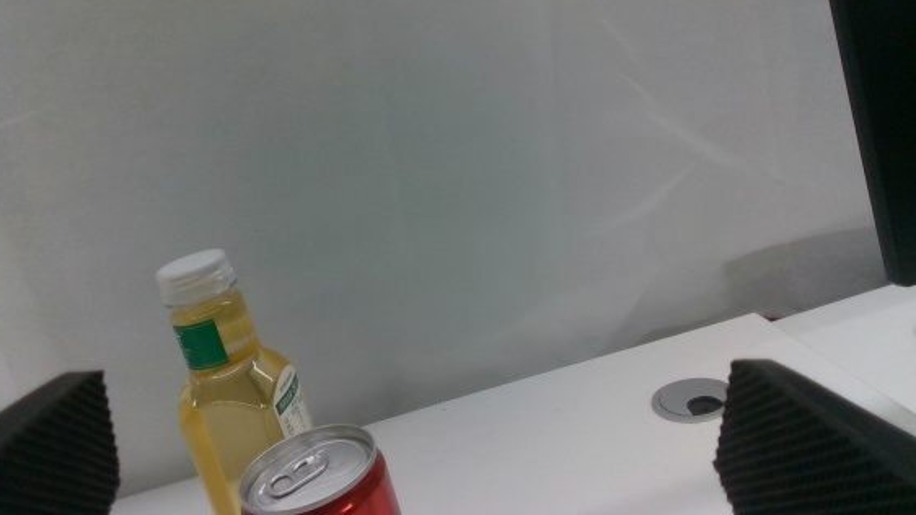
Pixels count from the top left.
| the yellow-liquid bottle near (240,408) left/right of gripper | left |
| the can near (317,475) from fingertips, gripper axes (mm; use signs: + is right and down and forward) | [-34, +106, +120] |
| fingertip approach distance the yellow-liquid bottle near (240,408) (mm) | 244 |
